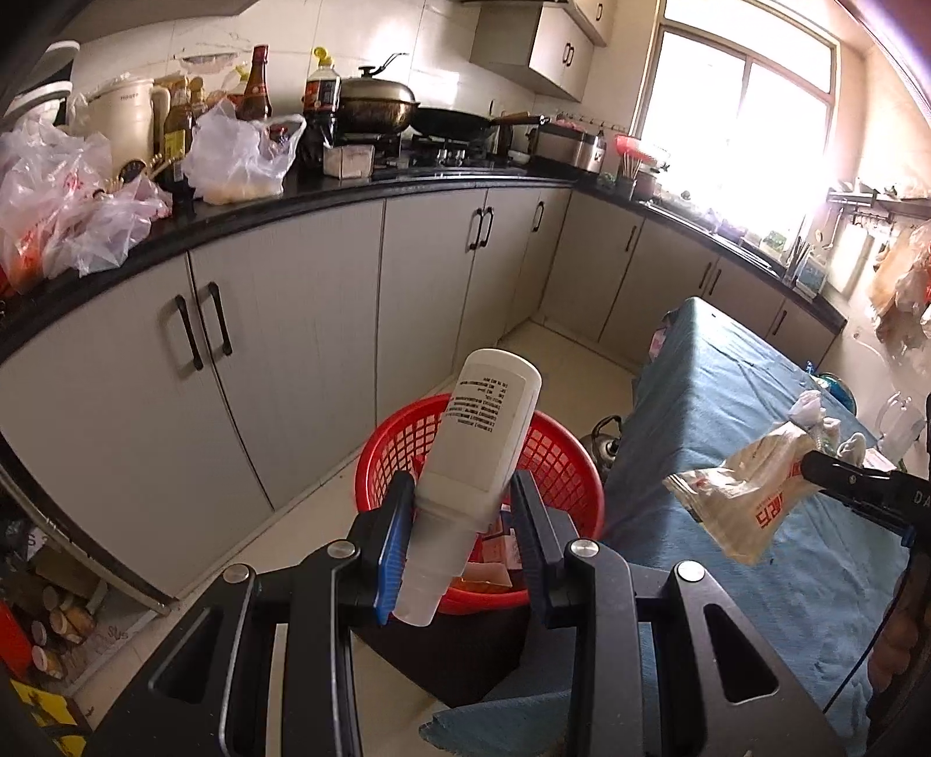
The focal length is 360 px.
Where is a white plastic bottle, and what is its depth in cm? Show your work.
Pixel: (483, 443)
Opposite edges: (420, 473), (500, 504)
Size in pixels = √((500 − 420)² + (504 − 473)²) = 86 px
Actual size ≈ 2.7 cm
Distance from the camera = focal length × actual size / size in pixels = 360 × 2.7 / 86 = 11.3 cm
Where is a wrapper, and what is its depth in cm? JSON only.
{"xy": [739, 495], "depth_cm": 13.4}
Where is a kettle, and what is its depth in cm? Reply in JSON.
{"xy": [606, 443], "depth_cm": 104.1}
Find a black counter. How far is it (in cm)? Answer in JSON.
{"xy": [291, 198], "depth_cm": 44.8}
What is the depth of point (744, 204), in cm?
132.8
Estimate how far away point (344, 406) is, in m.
0.860
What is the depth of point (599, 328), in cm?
167.7
